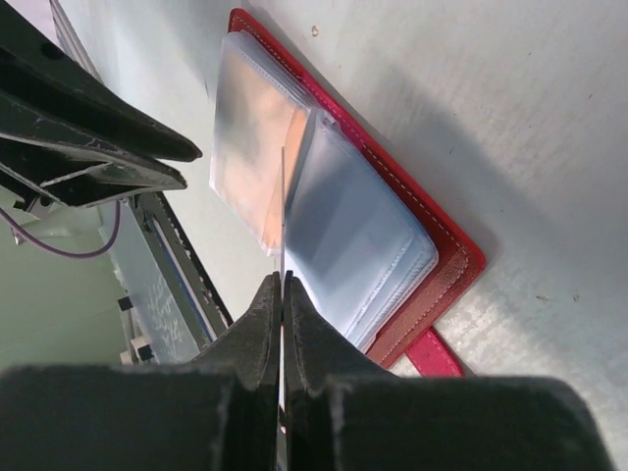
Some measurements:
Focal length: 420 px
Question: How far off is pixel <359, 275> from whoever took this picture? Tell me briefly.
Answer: 164 mm.

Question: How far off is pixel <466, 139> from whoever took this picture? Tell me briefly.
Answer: 122 mm.

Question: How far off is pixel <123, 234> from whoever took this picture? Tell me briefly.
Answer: 687 mm.

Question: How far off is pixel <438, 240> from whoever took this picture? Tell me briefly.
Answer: 137 mm.

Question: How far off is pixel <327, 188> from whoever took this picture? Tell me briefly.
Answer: 168 mm.

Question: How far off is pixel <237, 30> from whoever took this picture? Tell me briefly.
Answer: 194 mm.

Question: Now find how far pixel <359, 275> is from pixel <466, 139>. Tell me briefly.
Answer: Looks like 65 mm.

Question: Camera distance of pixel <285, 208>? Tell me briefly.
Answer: It's 195 mm away.

